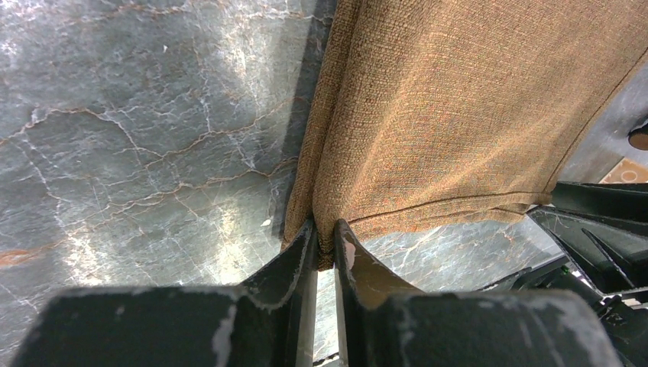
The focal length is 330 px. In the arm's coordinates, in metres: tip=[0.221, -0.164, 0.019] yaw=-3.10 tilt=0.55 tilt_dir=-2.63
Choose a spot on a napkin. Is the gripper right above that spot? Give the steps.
Napkin: pixel (451, 115)
Where the gripper would land: (313, 211)
Gap right in the picture ≈ 0.073 m
Gap up in the picture ≈ 0.035 m
Picture right, in the arm's axes = (cos(yaw), sin(yaw)) = (cos(-3.10), sin(-3.10)) = (-0.999, -0.042)
Picture up, in the arm's axes = (-sin(yaw), cos(yaw)) = (0.042, -0.999)
Move = gap right · picture right + gap up · picture up = 0.073 · (-0.999, -0.042) + 0.035 · (0.042, -0.999) = (-0.071, -0.038) m
New position = tip + move = (0.221, -0.164) + (-0.071, -0.038) = (0.150, -0.202) m
Length of the move = √((-0.071)² + (-0.038)²) = 0.081 m
Lined up (within 0.02 m)? 0.081 ≥ 0.02, so no
